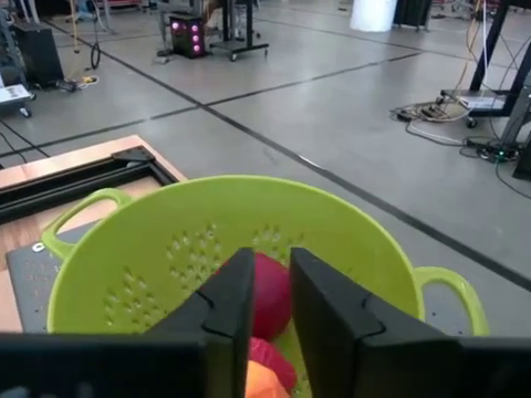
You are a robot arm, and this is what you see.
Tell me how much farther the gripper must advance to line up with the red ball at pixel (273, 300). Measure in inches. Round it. 2 in
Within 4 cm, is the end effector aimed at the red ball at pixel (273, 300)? nope
